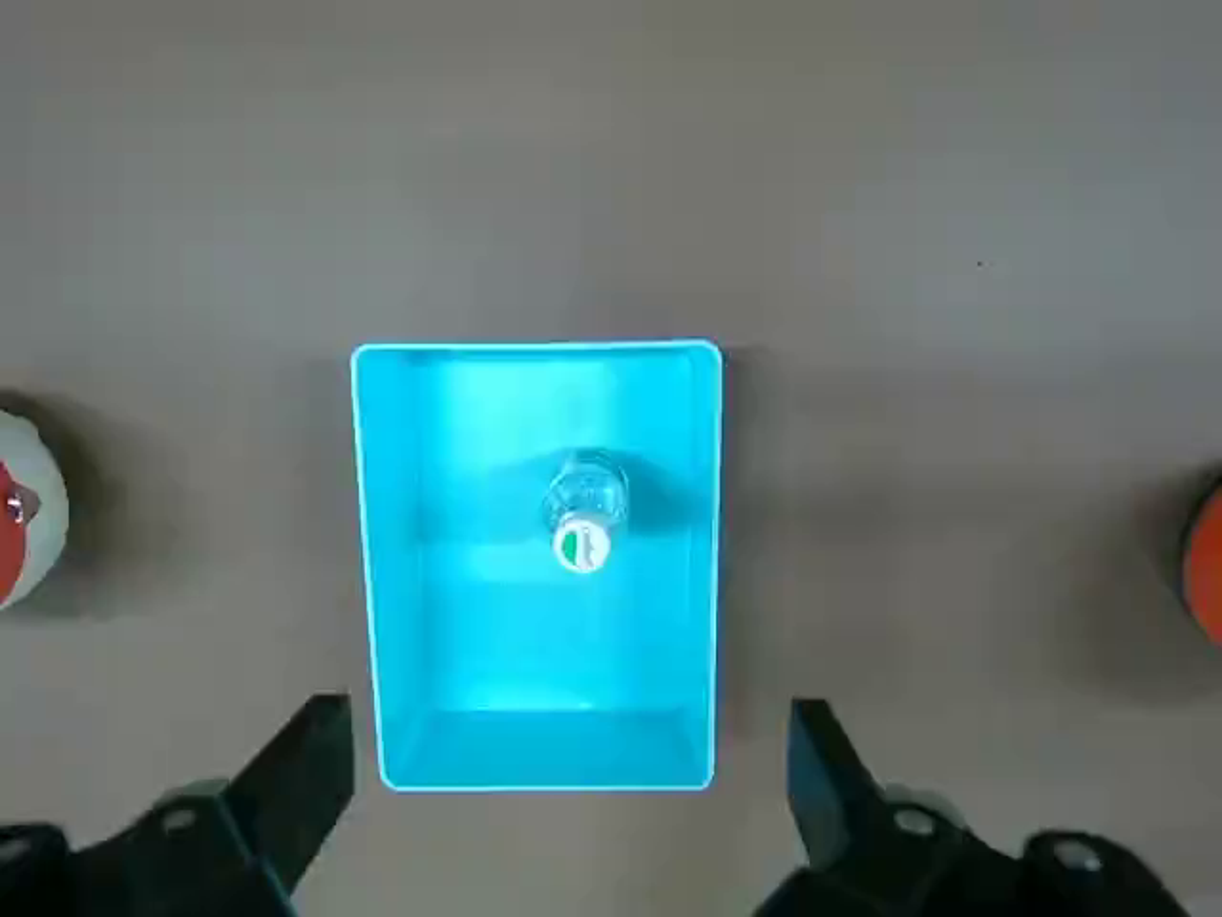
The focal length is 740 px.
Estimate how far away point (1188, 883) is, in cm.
66.1
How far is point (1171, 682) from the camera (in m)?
0.63
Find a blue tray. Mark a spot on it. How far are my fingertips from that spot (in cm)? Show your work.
Where the fingertips would meet: pixel (575, 709), depth ≈ 15.6 cm
Blue tray: pixel (527, 673), depth ≈ 62.6 cm
Ahead = object depth − fingertip depth = 62.6 − 15.6 = 47.0 cm
Right of the fingertips ≈ -6.5 cm
Down from the fingertips ≈ 12.2 cm
Straight-line distance = √(ahead² + right² + down²) = √(47.0² + (-6.5)² + 12.2²) = 49.0 cm
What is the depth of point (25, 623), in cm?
62.0
